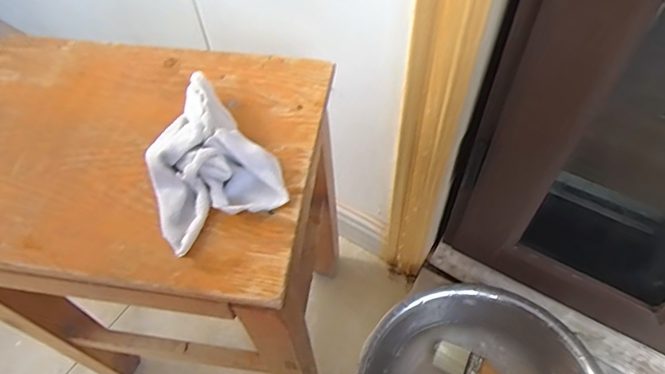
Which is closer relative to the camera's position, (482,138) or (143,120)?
(143,120)

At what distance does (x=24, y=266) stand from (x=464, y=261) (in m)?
0.62

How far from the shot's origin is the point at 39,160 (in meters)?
0.38

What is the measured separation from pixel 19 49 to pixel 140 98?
154 millimetres

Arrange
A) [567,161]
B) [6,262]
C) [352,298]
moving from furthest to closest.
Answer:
[352,298], [567,161], [6,262]

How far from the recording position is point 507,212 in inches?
24.01

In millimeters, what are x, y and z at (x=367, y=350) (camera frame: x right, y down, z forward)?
(49, 229, 649)

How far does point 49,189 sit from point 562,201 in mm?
540

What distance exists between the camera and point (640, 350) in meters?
0.67

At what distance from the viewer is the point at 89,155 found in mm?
384

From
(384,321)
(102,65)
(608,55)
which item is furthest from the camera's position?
(384,321)

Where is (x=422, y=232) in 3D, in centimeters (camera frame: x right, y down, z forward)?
(13.3, 6.7, 68.4)

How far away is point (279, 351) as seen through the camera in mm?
435

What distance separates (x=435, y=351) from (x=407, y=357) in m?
0.04

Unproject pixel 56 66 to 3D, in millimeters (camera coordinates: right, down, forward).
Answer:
(-265, -116, 445)

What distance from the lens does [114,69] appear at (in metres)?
0.43

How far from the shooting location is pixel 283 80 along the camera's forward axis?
0.43 m

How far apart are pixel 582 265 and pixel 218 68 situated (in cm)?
53.5

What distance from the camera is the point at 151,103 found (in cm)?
41.7

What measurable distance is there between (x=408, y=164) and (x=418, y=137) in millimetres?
55

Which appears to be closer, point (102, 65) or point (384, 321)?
point (102, 65)

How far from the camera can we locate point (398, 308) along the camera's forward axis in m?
0.67

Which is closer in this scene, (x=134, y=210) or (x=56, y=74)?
(x=134, y=210)
